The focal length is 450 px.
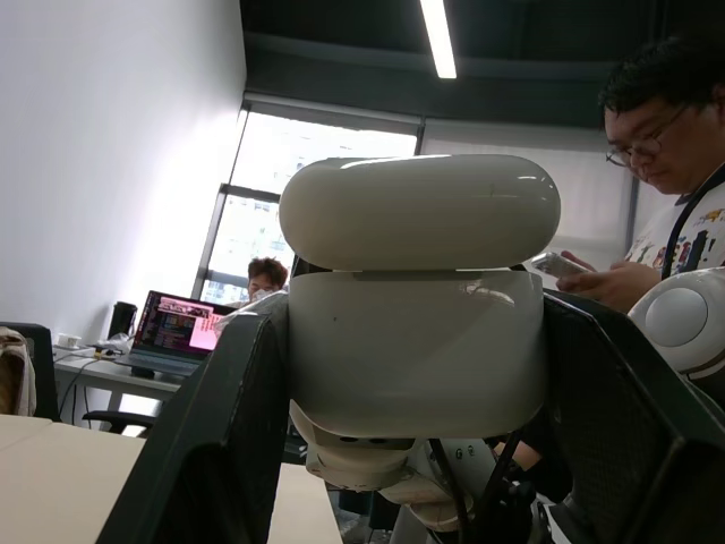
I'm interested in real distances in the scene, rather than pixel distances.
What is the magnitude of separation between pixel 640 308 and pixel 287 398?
30.3 cm

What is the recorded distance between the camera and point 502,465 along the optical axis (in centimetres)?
26.1

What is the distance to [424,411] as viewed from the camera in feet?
0.27

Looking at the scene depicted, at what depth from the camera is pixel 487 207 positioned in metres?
0.08

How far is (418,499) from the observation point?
28.2 cm

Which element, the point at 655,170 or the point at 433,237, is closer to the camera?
the point at 433,237

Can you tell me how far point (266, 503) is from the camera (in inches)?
2.88

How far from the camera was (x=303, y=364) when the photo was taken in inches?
3.47

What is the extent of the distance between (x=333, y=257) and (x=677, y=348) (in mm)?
277

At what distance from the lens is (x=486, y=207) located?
0.08 m

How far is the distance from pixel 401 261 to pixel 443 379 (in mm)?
23

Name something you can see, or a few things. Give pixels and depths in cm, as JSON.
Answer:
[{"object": "white case", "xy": [418, 299], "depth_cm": 8.6}]

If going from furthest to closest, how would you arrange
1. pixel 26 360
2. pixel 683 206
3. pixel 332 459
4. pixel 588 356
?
1. pixel 26 360
2. pixel 683 206
3. pixel 332 459
4. pixel 588 356

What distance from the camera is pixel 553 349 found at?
87mm

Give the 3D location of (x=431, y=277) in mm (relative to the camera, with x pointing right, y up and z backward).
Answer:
(14, 0, -87)

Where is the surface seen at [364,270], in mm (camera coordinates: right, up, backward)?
(1, 1, -88)

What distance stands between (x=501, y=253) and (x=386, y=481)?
0.649ft

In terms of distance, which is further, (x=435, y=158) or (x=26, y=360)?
(x=26, y=360)
